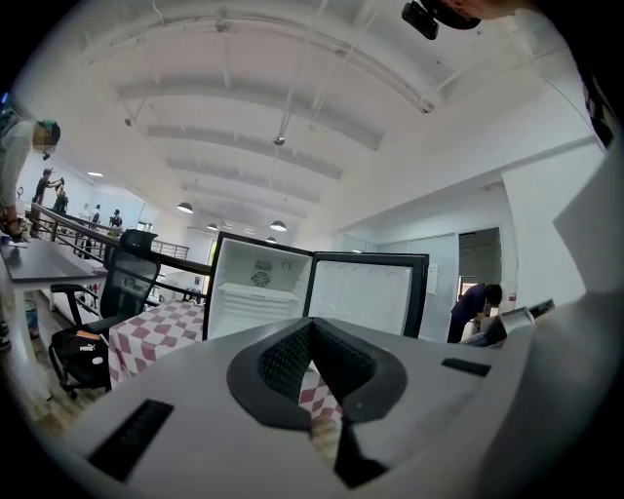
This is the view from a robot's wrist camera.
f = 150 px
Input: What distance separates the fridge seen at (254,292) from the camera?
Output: I'd estimate 0.60 m.
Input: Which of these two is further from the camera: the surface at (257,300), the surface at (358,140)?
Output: Probably the surface at (358,140).
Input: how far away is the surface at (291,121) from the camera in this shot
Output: Roughly 2.17 m from the viewpoint.
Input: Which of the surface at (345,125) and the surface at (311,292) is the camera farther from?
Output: The surface at (345,125) is farther.
